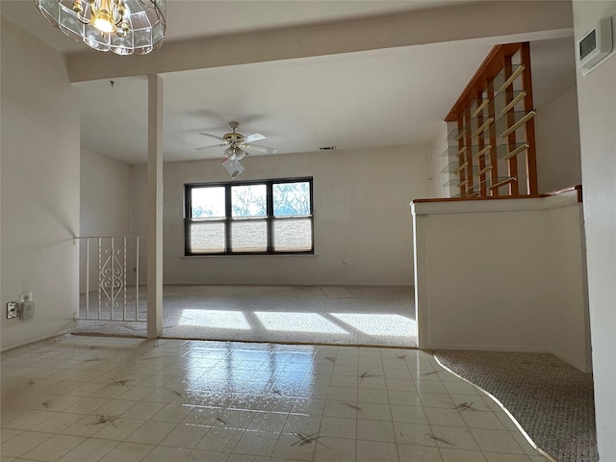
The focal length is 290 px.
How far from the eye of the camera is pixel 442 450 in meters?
1.12

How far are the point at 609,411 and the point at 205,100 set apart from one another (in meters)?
4.10

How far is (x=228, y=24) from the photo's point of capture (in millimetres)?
2424

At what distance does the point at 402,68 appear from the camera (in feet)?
9.74

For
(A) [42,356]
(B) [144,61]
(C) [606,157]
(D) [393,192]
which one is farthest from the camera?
(D) [393,192]

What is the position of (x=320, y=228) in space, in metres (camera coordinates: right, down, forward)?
(0.25, -0.05, 5.73)

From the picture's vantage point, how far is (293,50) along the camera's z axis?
2508mm

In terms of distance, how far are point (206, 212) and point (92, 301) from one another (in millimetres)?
2611

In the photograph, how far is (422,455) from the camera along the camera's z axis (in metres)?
1.09

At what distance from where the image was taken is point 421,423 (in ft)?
4.24

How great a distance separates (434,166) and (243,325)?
4.15m

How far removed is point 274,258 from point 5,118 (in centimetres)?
417

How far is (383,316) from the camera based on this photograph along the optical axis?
10.6 feet

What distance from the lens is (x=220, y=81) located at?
10.3 ft

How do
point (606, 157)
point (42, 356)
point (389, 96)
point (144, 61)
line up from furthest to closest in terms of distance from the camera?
point (389, 96) → point (144, 61) → point (42, 356) → point (606, 157)

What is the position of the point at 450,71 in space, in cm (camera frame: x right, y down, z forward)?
(148, -165, 305)

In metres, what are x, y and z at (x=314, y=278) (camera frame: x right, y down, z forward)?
(0.12, 0.93, 5.71)

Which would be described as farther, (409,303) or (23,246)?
(409,303)

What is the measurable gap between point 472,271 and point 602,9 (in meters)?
1.65

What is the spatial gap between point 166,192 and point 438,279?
18.8 feet

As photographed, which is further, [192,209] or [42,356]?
[192,209]

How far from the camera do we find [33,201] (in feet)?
8.15

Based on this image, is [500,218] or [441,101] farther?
[441,101]
